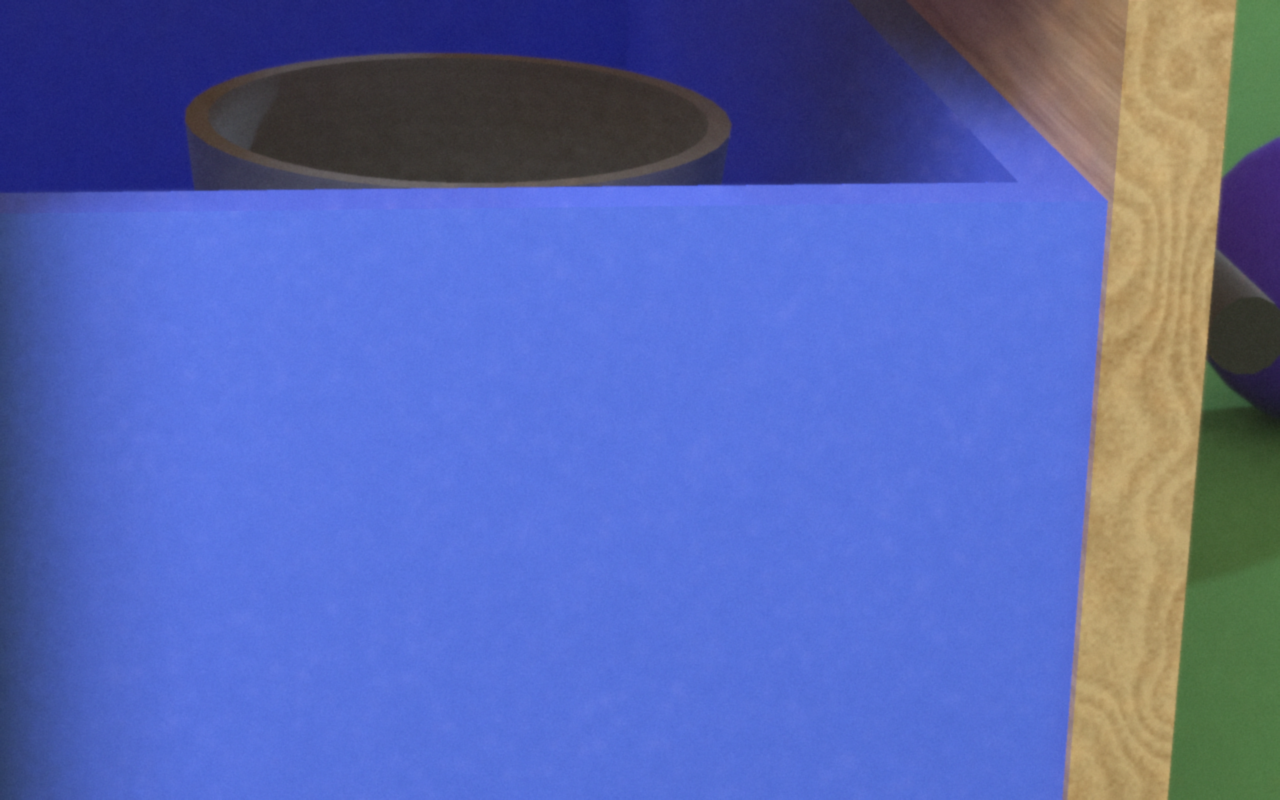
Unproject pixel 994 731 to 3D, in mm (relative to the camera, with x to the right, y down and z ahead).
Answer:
(41, 38, 417)

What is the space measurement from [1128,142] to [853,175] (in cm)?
9.8

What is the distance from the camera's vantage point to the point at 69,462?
389mm

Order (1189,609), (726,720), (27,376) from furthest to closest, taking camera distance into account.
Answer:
(1189,609), (726,720), (27,376)

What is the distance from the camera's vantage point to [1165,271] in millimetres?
399

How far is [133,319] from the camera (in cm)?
38.5

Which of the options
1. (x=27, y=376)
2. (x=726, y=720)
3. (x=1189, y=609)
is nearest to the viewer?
(x=27, y=376)

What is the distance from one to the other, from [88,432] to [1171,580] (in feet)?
0.403

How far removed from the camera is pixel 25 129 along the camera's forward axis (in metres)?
0.671

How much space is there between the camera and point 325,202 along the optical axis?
387 mm

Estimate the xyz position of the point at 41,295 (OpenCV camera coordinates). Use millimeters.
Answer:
(-63, -11, 383)

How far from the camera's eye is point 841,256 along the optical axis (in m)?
0.395

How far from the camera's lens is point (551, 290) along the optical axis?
39.1 centimetres

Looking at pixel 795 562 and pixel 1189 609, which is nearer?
pixel 795 562

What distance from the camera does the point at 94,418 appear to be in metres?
0.388

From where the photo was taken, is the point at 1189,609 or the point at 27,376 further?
the point at 1189,609

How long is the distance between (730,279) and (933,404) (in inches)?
1.09

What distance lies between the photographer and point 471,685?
1.329 ft

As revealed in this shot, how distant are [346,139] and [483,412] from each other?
0.118 meters

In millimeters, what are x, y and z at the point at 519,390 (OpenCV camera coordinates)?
(-13, -1, 394)

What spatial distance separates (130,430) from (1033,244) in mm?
100
